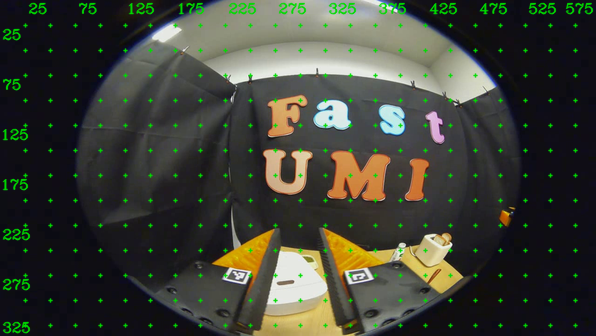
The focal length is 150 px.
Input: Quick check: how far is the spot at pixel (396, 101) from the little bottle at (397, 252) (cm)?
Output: 102.7
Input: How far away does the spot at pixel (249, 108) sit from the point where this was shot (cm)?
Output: 98.6
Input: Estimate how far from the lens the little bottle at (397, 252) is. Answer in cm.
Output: 47.7
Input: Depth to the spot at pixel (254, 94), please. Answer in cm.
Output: 97.2
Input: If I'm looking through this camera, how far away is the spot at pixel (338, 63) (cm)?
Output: 85.7
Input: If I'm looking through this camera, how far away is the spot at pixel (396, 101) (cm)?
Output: 75.0
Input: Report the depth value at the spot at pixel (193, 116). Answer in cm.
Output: 65.1
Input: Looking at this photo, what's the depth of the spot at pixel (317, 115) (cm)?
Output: 87.7
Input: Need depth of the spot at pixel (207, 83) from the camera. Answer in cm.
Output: 67.9
